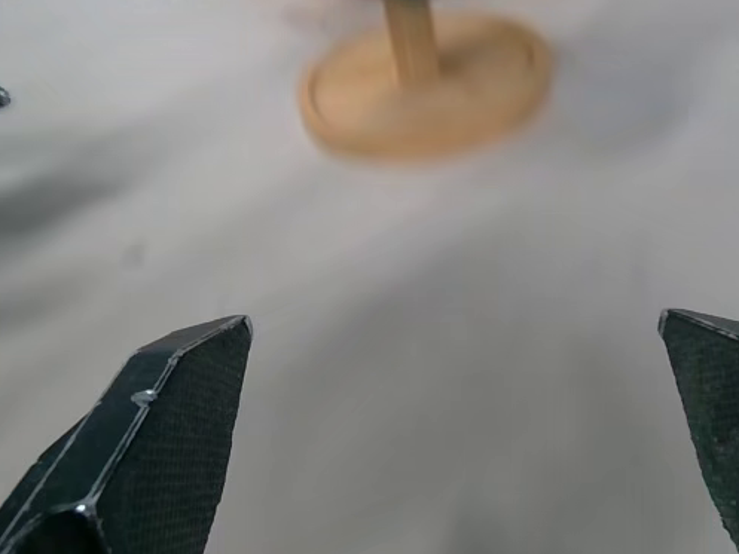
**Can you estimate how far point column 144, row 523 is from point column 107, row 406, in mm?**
14 mm.

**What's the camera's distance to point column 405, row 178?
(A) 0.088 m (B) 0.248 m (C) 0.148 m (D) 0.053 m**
(B)

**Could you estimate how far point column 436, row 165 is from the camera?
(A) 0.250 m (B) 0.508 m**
(A)

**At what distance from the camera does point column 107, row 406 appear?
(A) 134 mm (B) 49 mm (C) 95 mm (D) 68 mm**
(D)

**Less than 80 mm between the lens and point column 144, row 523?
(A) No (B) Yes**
(B)

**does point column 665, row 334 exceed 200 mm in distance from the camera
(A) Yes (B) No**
(B)

